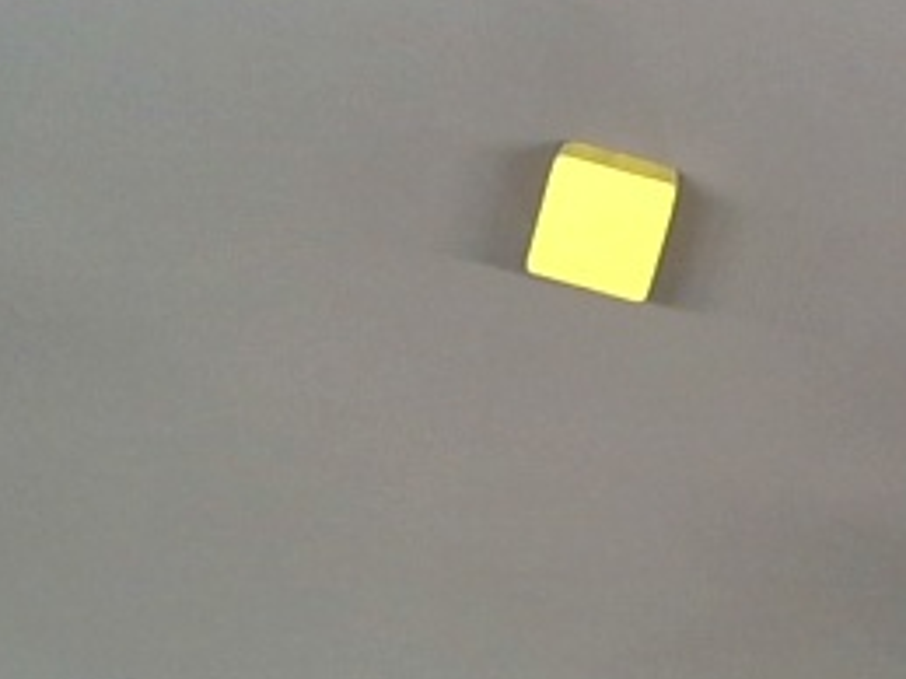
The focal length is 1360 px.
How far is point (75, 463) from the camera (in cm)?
61.7
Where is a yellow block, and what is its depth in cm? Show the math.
Location: (603, 222)
Edge pixels: (585, 289), (621, 154)
Span in pixels = √((621 - 585)² + (289 - 154)²) = 140 px
Actual span ≈ 5.5 cm
Depth = focal length × actual span / span in pixels = 1360 × 5.5 / 140 = 53.4 cm
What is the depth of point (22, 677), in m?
0.639
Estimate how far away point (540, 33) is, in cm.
57.1
